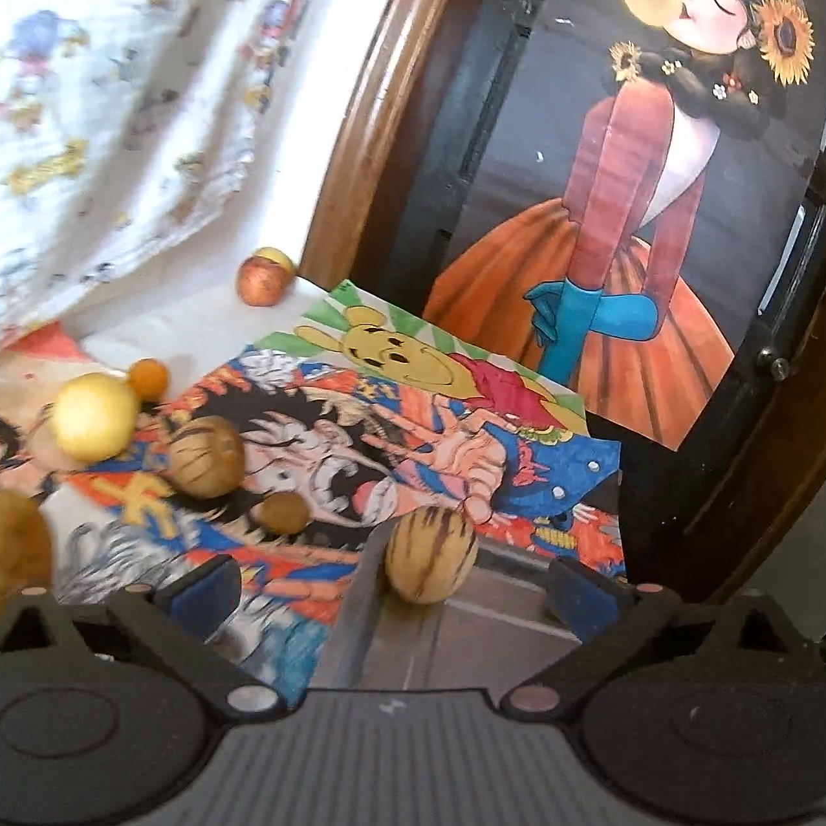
Seen from the camera, does reaching the striped fruit located at (x=432, y=554) from its right put the hand between the red apple located at (x=260, y=283) and the striped fruit located at (x=432, y=554)?
(1) yes
(2) no
(2) no
The red apple located at (x=260, y=283) is smaller than the small brown fruit located at (x=283, y=511) in real life: true or false?
(1) false
(2) true
(1) false
Would recording the width of the red apple located at (x=260, y=283) in place of the width of the small brown fruit located at (x=283, y=511) overestimate or underestimate the true width of the small brown fruit located at (x=283, y=511)?
(1) overestimate
(2) underestimate
(1) overestimate
If both were identical tools, which would look smaller to this wrist camera, the red apple located at (x=260, y=283) or the striped fruit located at (x=432, y=554)?
(1) the striped fruit
(2) the red apple
(2) the red apple
If someone wrongly assumed the red apple located at (x=260, y=283) and the striped fruit located at (x=432, y=554) were equally far from the camera, would they overestimate or underestimate how big the striped fruit located at (x=432, y=554) is compared with the red apple located at (x=260, y=283)?
(1) overestimate
(2) underestimate
(1) overestimate
For the small brown fruit located at (x=283, y=511) to be kept by the crop, which half of the frame should be trimmed off, left or right?
(1) right
(2) left
(1) right
